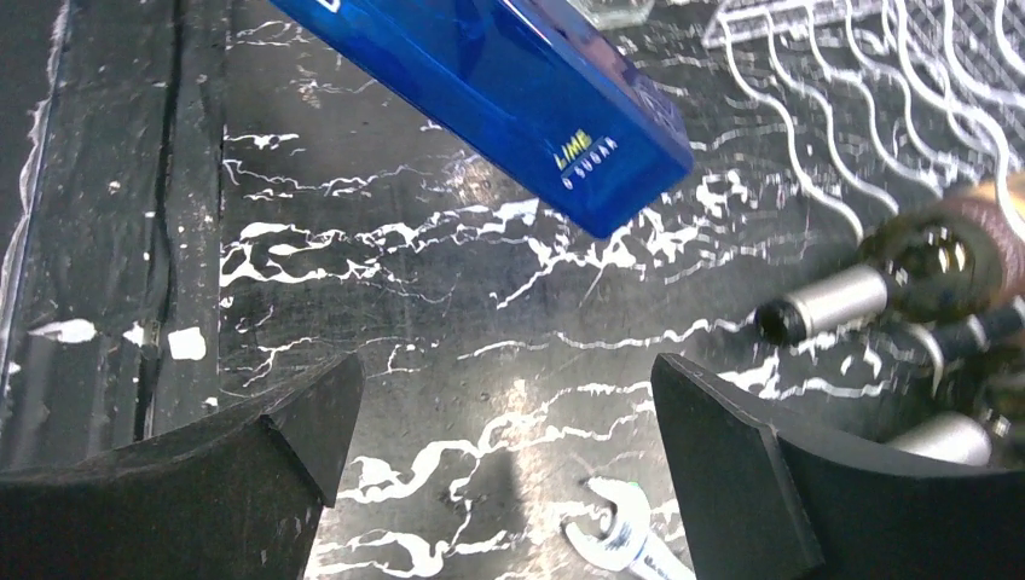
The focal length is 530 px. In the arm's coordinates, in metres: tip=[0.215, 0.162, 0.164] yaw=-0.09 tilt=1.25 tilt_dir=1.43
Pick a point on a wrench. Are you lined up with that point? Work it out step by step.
Wrench: pixel (631, 550)
Spot straight below the gripper: (464, 430)
Error right in the image ≈ 0.088 m
Error up in the image ≈ -0.062 m
Image right, in the arm's axes = (cos(yaw), sin(yaw)) = (cos(-0.09), sin(-0.09)) = (0.996, -0.090)
Image up, in the arm's axes = (-sin(yaw), cos(yaw)) = (0.090, 0.996)
Move = error right * image right + error up * image up = 0.088 * (0.996, -0.090) + (-0.062) * (0.090, 0.996) = (0.082, -0.070) m
Goal = tip + move = (0.215, 0.162) + (0.082, -0.070) = (0.297, 0.092) m
Distance to move = sqrt(0.082^2 + (-0.070)^2) = 0.108 m
Lined up (within 0.02 m)? 0.108 >= 0.02, so no
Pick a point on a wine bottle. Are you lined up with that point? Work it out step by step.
Wine bottle: pixel (937, 271)
Spot straight below the gripper: (464, 430)
Error right in the image ≈ 0.259 m
Error up in the image ≈ 0.080 m
Image right, in the arm's axes = (cos(yaw), sin(yaw)) = (cos(-0.09), sin(-0.09)) = (0.996, -0.090)
Image up, in the arm's axes = (-sin(yaw), cos(yaw)) = (0.090, 0.996)
Move = error right * image right + error up * image up = 0.259 * (0.996, -0.090) + 0.080 * (0.090, 0.996) = (0.265, 0.056) m
Goal = tip + move = (0.215, 0.162) + (0.265, 0.056) = (0.480, 0.218) m
Distance to move = sqrt(0.265^2 + 0.056^2) = 0.271 m
Lined up (within 0.02 m)? 0.271 >= 0.02, so no
